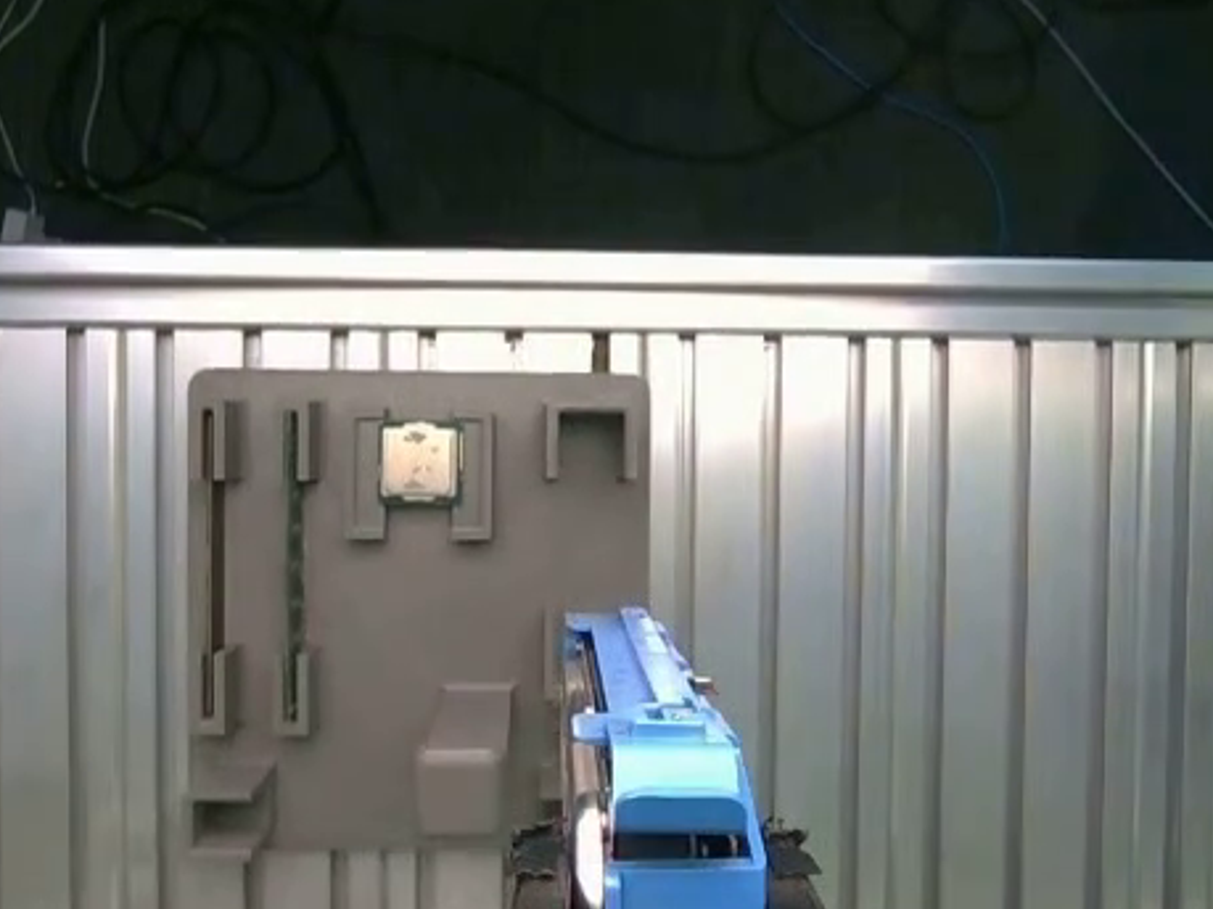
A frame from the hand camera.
Verify: width of the chip at column 416, row 463 > 2 cm?
=> yes
Which of the disk at column 661, row 852 or the chip at column 416, row 463 is the shorter distance from the camera?
=> Of the disk at column 661, row 852 and the chip at column 416, row 463, the one in front from the camera's view is the disk.
So how far away from us is the grey fixture plate at column 413, row 632 in this picture, in centimeters?
=> Along the camera's viewing axis, the grey fixture plate at column 413, row 632 is 47.1 cm out.
